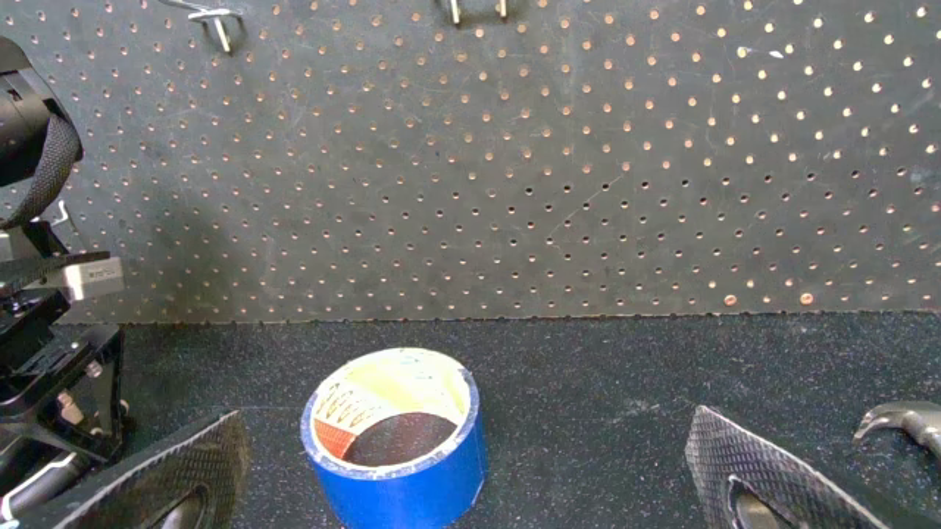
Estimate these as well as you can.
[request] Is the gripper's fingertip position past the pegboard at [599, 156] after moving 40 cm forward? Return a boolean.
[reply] True
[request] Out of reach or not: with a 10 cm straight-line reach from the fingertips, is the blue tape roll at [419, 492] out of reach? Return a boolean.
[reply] True
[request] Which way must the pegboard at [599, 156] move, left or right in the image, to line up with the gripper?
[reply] left
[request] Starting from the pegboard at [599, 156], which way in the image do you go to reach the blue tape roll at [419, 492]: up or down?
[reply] down
